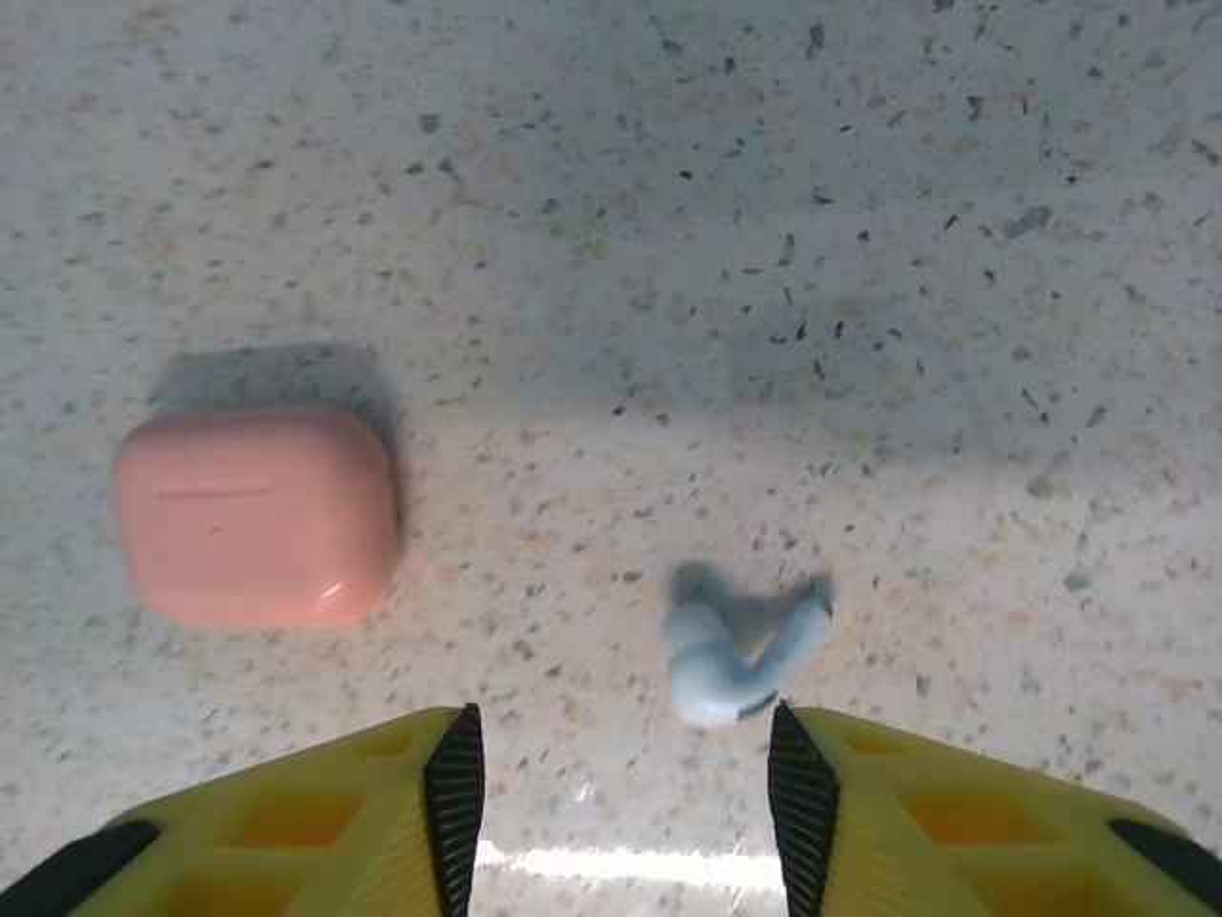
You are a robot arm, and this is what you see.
Q: Width of the shut salmon-pink case greater than 2.9 centimetres?
1) Yes
2) No
A: 1
Q: Camera distance of the shut salmon-pink case?
1) 9.2 centimetres
2) 14.1 centimetres
3) 21.4 centimetres
4) 6.1 centimetres
A: 2
